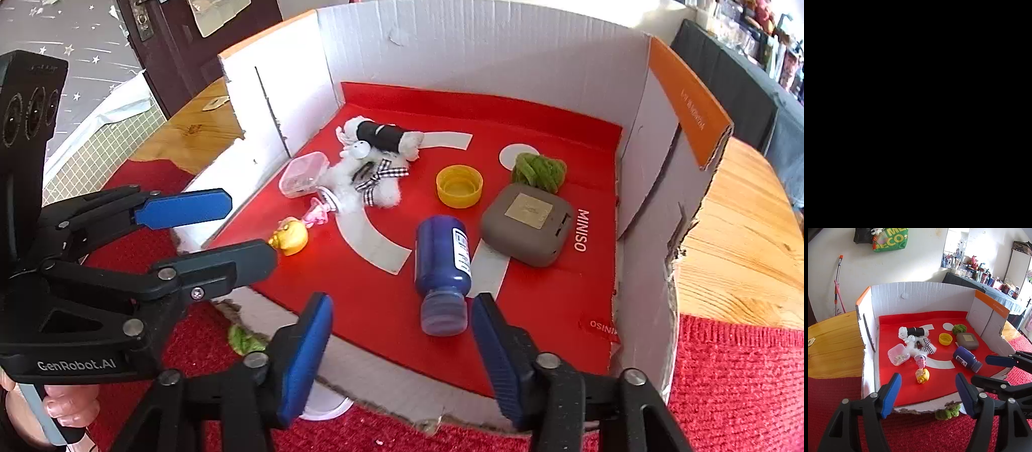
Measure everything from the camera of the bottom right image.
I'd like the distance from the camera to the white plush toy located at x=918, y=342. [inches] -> 8.3 in
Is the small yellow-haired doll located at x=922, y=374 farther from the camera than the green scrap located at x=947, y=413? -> yep
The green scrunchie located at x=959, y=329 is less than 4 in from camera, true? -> nope
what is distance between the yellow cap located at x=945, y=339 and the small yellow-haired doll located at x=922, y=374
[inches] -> 4.7 in
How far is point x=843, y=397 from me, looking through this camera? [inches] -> 4.9 in
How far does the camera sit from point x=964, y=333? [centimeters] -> 23.8 cm
